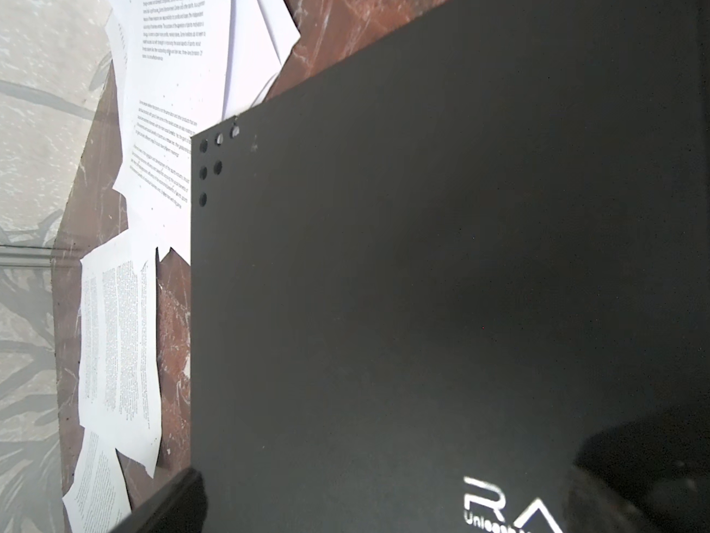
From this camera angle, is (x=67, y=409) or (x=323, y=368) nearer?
(x=323, y=368)

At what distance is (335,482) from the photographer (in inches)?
6.06

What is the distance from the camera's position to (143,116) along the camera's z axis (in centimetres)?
36.0

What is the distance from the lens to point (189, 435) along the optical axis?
10.69 inches

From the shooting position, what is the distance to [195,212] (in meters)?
0.254

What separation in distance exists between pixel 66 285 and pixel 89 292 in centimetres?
17.2

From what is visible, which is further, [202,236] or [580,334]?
[202,236]

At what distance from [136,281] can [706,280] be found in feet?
1.312

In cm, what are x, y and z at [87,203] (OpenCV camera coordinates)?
(-35.7, -7.9, 52.5)

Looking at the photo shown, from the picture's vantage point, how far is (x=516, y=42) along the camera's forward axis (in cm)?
10.9

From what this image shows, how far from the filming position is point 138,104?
14.62 inches

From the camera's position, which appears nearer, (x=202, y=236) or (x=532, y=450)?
(x=532, y=450)

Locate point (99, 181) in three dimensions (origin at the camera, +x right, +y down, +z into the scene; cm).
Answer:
(-31.1, -9.7, 47.8)

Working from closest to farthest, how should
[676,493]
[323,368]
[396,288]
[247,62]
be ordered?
[676,493] → [396,288] → [323,368] → [247,62]

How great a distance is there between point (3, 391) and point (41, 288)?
0.189 meters

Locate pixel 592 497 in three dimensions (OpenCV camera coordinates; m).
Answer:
(0.053, 0.048, 0.077)

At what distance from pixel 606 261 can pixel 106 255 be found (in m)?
0.493

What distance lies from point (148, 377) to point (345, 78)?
294 mm

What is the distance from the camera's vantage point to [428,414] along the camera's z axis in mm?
124

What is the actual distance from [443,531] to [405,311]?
69 mm

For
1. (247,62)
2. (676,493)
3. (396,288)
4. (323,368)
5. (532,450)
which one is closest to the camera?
(676,493)

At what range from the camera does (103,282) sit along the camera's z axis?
17.69 inches

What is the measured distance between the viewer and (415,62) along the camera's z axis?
0.442 feet
